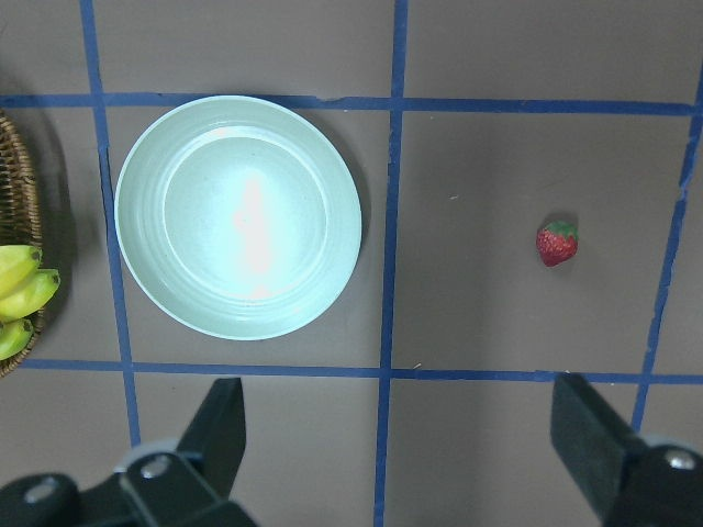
The depth of point [240, 501] is 20.4 inches.
By my estimate, point [615, 121] is 16.0 inches from the camera.
In the real scene, point [350, 267] and point [615, 121] are separated by 9.5 inches, point to point.
